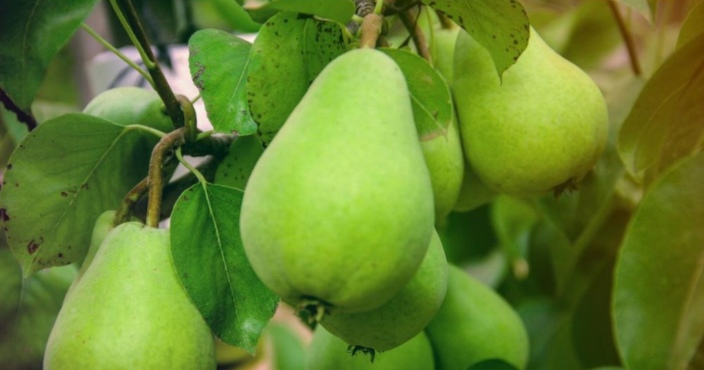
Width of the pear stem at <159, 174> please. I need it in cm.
0.6 cm

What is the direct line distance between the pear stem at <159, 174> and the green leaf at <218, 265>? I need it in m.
0.046 m

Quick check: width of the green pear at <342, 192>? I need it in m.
0.059 m

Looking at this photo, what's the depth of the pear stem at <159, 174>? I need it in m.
0.415 m

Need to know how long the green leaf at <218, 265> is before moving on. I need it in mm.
69 mm

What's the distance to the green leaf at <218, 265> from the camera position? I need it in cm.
40.3 cm

